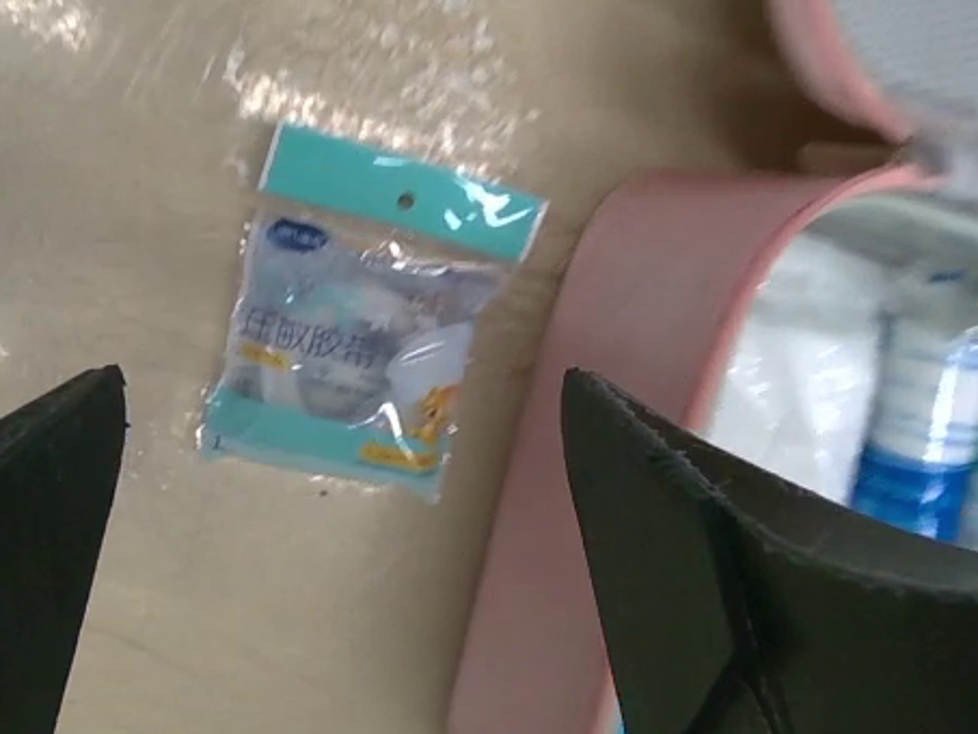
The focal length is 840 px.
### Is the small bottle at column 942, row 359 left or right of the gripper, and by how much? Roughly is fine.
right 18 centimeters

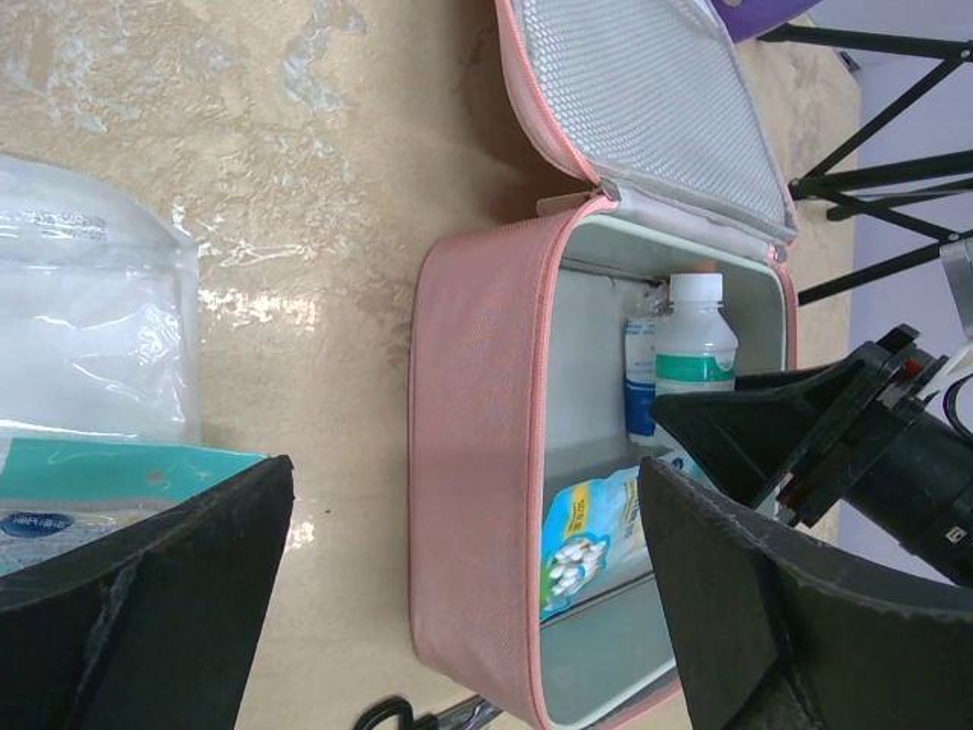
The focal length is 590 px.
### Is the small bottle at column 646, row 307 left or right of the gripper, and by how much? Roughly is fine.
right 10 centimeters

